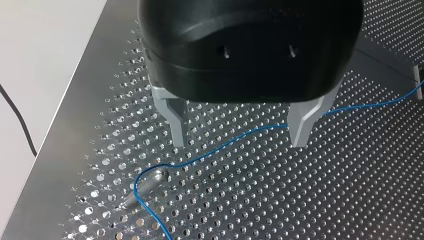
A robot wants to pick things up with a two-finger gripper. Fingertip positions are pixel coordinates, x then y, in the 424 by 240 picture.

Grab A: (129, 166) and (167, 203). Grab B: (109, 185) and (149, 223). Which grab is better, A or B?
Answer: A

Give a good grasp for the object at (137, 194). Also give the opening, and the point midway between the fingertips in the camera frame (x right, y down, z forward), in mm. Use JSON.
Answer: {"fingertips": [[136, 169], [161, 199]], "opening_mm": 34, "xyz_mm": [-59, 48, 266]}

